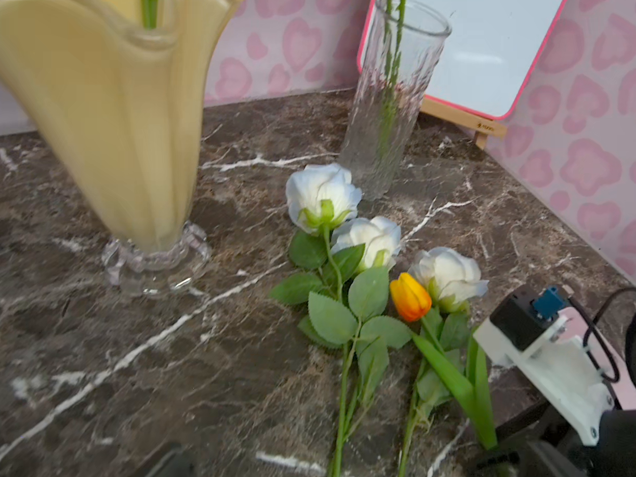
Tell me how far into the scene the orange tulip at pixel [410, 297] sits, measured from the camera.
roughly 32.4 cm
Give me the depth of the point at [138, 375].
roughly 28.9 cm
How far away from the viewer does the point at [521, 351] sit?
roughly 21.4 cm
